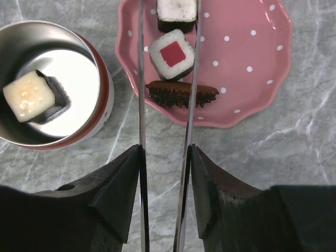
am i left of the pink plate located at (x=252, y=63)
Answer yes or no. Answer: Yes
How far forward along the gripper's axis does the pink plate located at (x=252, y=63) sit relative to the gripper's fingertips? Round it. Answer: 13 cm
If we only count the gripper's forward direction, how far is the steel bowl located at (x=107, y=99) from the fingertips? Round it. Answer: 6 cm
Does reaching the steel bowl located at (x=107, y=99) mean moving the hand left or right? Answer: Left
